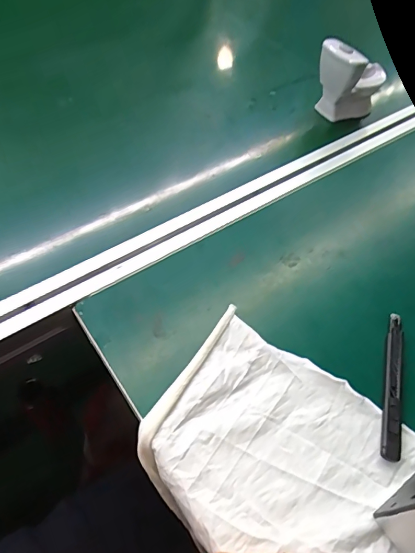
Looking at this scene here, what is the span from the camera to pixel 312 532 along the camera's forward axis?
0.987ft

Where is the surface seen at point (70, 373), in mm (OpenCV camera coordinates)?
(-282, 200, 846)

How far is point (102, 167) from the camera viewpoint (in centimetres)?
92.9

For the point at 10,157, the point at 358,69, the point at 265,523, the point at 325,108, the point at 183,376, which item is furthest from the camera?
the point at 10,157

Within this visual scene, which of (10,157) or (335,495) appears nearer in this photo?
(335,495)

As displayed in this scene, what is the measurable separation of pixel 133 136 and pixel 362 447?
2.413 ft

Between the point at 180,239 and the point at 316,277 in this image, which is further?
the point at 316,277

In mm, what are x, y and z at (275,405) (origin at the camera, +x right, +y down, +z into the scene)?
(57, 110, 350)

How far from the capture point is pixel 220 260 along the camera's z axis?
1156 millimetres

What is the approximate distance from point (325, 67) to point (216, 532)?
56.5cm

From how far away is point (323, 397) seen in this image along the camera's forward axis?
0.360 metres

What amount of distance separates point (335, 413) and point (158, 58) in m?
0.720

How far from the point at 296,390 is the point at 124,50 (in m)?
0.656

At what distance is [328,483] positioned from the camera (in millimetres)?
321

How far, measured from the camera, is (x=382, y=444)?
13.21 inches

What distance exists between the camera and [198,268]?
1.124 meters

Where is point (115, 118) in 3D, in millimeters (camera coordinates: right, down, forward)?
(-175, -299, 782)

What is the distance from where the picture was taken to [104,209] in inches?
43.51

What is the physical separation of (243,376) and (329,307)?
1.393 meters

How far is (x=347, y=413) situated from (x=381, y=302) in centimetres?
146.6

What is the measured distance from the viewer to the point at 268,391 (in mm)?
358

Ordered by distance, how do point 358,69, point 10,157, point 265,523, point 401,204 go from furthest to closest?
1. point 401,204
2. point 10,157
3. point 358,69
4. point 265,523

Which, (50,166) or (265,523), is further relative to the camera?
(50,166)
